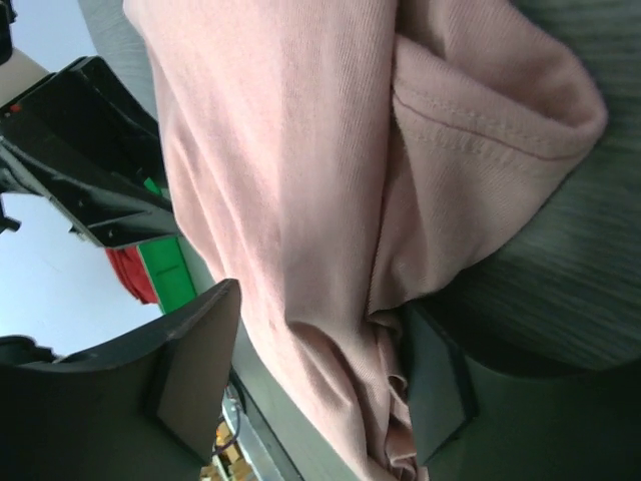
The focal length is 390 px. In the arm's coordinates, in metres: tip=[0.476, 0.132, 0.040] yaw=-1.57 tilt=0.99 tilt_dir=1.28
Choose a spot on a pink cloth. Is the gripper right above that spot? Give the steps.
Pink cloth: pixel (359, 147)
Spot straight below the gripper: (370, 261)
Error right in the picture: about 0.025 m (measured parallel to the ground, though from here the point appears left of the landing spot)
Error up in the picture: about 0.065 m
Picture right, in the arm's axes = (cos(yaw), sin(yaw)) = (cos(-1.57), sin(-1.57)) = (0.001, -1.000)
Picture up, in the arm's axes = (-sin(yaw), cos(yaw)) = (1.000, 0.001)
Move = error right * picture right + error up * picture up = 0.025 * (0.001, -1.000) + 0.065 * (1.000, 0.001) = (0.065, -0.025) m
Goal = tip + move = (0.476, 0.132) + (0.065, -0.025) = (0.541, 0.107) m
Distance to move = sqrt(0.065^2 + (-0.025)^2) = 0.070 m
Lined up (within 0.02 m)? 0.070 >= 0.02, so no
